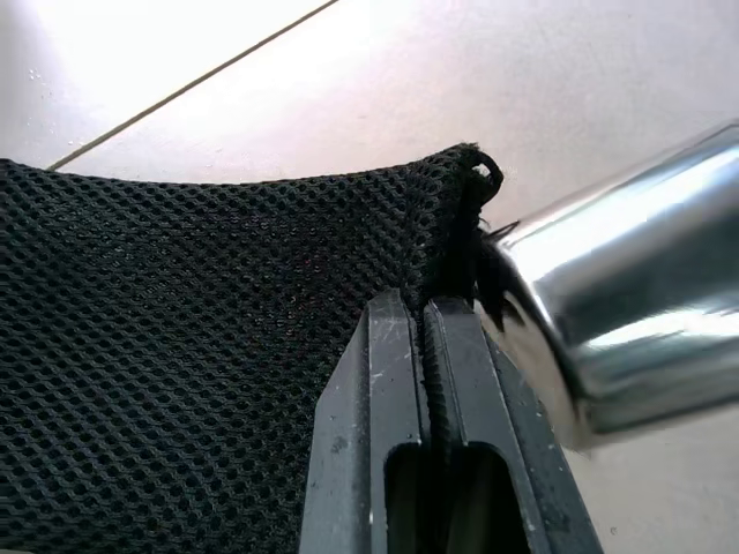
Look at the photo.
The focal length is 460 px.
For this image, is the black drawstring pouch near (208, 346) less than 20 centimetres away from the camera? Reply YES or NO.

YES

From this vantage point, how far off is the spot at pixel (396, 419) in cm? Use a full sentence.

The photo places the spot at pixel (396, 419) at a depth of 5.6 centimetres.

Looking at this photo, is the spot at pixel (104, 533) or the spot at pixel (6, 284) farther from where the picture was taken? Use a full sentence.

For the spot at pixel (104, 533) versus the spot at pixel (6, 284), the deeper object is the spot at pixel (6, 284).

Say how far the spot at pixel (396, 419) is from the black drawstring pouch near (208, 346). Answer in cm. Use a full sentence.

The distance separating the spot at pixel (396, 419) and the black drawstring pouch near (208, 346) is roughly 5.9 centimetres.

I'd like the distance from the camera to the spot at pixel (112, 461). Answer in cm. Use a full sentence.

The camera sees the spot at pixel (112, 461) at a depth of 8.7 centimetres.

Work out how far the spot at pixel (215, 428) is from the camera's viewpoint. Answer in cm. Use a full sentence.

From where the picture was taken, the spot at pixel (215, 428) is about 9.0 centimetres away.

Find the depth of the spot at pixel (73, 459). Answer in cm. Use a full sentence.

The spot at pixel (73, 459) sits 8.8 centimetres from the camera.

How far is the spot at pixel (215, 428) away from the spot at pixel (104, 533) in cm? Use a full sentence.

The distance from the spot at pixel (215, 428) to the spot at pixel (104, 533) is 2.5 centimetres.

